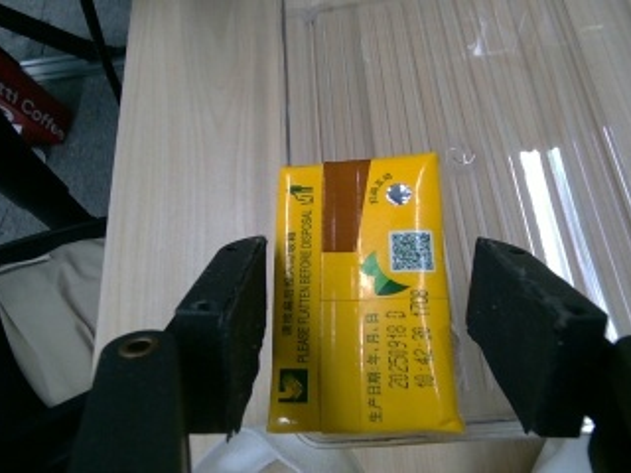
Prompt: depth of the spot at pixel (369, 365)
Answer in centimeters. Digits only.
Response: 7.4

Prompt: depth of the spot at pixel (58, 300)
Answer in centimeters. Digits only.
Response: 33.9

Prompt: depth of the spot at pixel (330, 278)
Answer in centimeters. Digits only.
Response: 8.2

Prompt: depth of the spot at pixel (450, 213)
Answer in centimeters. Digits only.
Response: 21.5

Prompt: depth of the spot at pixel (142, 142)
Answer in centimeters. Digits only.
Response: 26.7

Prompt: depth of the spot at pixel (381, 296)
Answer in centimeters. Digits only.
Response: 7.8

